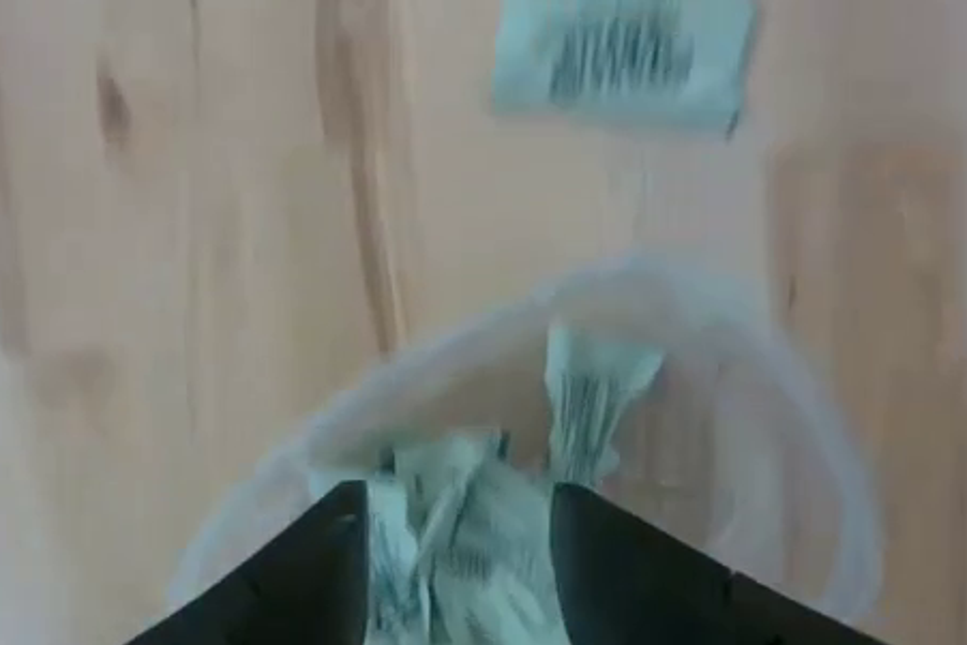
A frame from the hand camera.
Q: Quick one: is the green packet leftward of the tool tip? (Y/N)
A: N
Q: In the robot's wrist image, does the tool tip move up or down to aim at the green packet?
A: Nudge it up.
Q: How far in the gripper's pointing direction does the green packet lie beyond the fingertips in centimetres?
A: 9.1 centimeters more.
